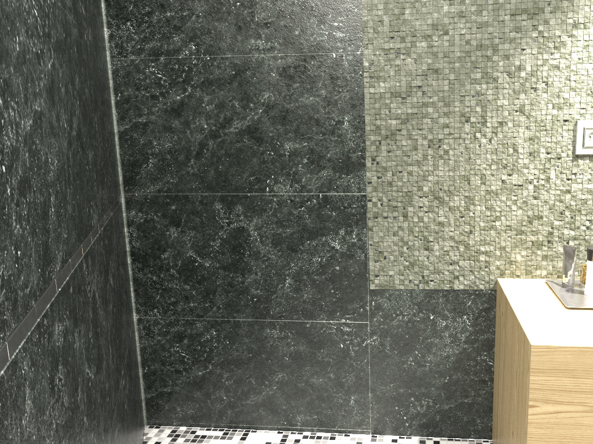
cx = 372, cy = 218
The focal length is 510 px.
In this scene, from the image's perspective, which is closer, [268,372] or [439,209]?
[439,209]

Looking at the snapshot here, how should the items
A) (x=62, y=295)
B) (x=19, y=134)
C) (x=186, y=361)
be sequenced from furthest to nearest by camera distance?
(x=186, y=361)
(x=62, y=295)
(x=19, y=134)

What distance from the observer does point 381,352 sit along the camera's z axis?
216 cm

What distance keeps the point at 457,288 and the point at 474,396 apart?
485 mm

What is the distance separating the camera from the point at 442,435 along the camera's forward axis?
2202mm

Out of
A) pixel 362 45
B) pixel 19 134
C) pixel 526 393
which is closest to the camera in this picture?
pixel 19 134

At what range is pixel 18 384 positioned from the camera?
0.67 m

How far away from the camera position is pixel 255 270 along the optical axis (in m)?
2.15

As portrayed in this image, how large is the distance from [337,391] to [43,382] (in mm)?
1552

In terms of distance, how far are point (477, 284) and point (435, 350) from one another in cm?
34

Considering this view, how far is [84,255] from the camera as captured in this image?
3.96 ft

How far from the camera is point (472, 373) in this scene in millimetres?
2140

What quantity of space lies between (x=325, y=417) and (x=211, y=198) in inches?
42.4

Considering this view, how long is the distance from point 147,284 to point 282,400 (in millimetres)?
781

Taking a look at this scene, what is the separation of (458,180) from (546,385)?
85cm

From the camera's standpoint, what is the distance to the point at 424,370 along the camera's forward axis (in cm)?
216

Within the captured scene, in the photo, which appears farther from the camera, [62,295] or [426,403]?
[426,403]

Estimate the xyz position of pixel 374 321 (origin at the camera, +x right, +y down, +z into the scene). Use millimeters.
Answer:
(8, 438, 2140)

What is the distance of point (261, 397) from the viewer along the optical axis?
225 centimetres

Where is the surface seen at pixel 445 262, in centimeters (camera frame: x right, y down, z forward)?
(30, 18, 206)

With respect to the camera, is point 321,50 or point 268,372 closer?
point 321,50

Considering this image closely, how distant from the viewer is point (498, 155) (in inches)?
77.4

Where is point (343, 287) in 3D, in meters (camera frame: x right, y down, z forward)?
(-0.12, 0.29, 2.12)
